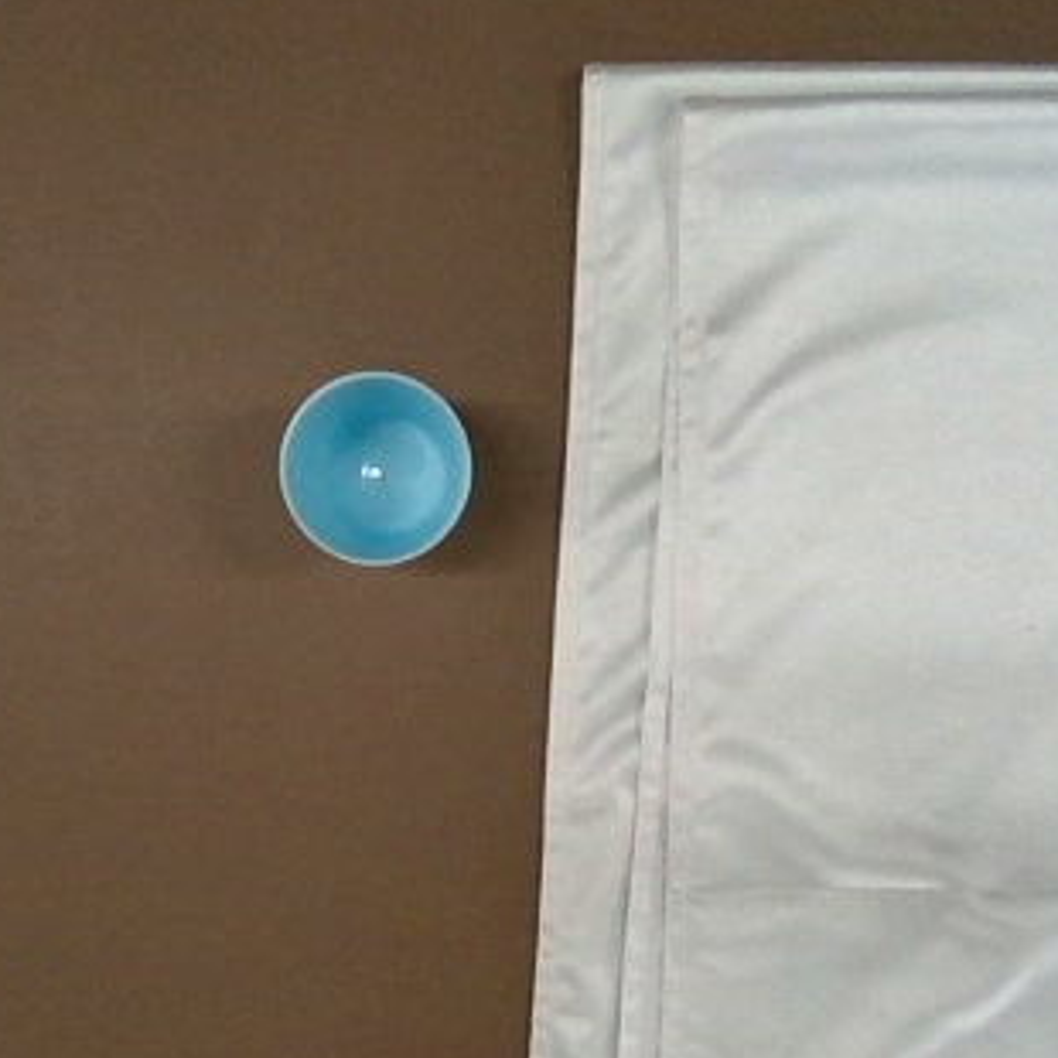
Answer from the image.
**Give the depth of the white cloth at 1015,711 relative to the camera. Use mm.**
602mm

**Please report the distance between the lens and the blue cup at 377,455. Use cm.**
59.8cm

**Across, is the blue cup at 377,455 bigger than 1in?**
Yes

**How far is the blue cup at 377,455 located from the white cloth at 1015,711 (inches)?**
12.3in

